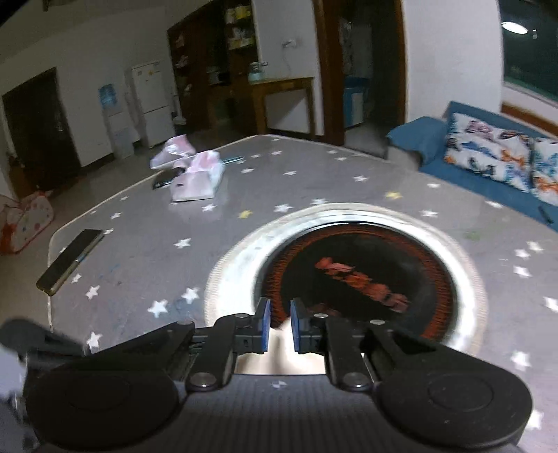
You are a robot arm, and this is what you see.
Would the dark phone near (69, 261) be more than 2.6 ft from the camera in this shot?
no

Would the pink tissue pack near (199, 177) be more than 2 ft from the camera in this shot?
no

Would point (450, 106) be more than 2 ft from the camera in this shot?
yes

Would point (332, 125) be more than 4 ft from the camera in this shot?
yes

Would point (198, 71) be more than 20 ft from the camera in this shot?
no

